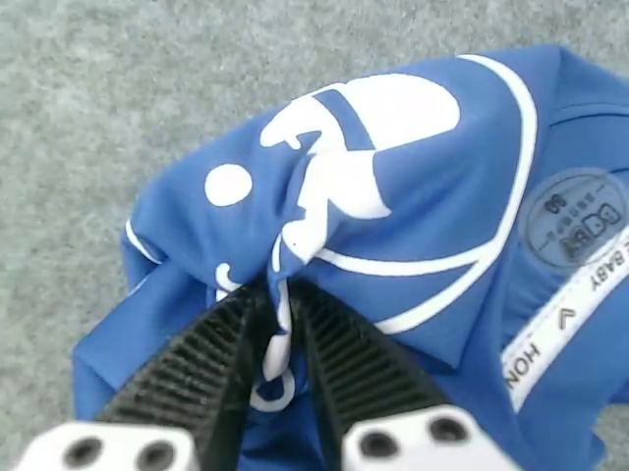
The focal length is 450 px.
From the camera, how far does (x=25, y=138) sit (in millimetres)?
123

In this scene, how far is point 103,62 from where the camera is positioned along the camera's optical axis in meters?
0.125

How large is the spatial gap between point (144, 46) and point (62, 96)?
0.027 metres

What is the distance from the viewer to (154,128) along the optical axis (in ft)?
0.416

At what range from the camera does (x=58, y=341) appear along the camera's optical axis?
124 millimetres

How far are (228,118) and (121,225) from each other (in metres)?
0.043

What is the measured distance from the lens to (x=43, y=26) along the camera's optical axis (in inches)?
4.85

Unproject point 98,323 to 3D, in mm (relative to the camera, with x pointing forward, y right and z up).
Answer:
(125, -59, -26)

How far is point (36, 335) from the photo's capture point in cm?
12.3

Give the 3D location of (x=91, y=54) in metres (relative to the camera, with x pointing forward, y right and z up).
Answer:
(0.125, -0.060, 0.049)

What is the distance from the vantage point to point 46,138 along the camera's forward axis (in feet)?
0.405

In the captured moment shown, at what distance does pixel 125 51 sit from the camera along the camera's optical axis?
12.6cm

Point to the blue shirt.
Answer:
(413,196)
